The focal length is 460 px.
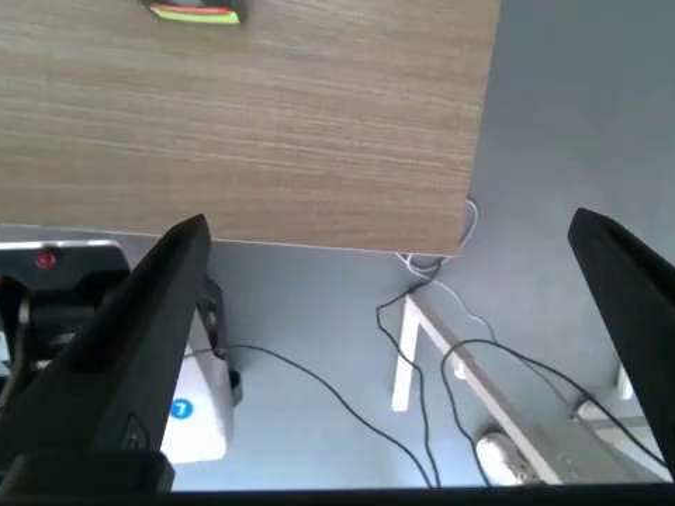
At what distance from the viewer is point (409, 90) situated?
35.9cm

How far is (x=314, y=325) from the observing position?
3.920 ft

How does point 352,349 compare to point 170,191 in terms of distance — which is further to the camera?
point 352,349

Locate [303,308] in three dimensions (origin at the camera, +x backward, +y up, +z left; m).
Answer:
(-1.178, -0.140, 0.086)

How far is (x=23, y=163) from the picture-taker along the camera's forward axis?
32.5 centimetres

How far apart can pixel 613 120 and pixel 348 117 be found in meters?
1.11

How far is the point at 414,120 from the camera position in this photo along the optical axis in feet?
1.20

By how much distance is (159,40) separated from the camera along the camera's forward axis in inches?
12.55

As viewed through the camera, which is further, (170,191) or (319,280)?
(319,280)

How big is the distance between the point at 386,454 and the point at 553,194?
2.856ft

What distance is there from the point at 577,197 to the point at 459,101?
39.39 inches

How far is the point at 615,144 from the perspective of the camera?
1.19 metres

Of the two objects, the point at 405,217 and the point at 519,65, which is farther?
the point at 519,65

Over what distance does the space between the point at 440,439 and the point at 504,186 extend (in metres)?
0.76

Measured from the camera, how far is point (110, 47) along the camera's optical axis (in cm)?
31.4

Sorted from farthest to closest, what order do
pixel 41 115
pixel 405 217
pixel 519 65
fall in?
pixel 519 65 → pixel 405 217 → pixel 41 115

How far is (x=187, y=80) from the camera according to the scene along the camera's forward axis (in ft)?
1.08

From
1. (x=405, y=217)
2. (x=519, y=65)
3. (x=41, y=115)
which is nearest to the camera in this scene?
(x=41, y=115)

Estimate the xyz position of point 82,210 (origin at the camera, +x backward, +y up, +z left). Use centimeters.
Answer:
(-34.1, 3.2, 18.6)

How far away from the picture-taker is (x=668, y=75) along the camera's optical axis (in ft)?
3.84

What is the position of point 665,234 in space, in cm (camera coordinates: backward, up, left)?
(-127.4, 5.5, -93.6)

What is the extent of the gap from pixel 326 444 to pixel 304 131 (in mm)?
1141

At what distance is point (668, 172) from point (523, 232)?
45.3 centimetres
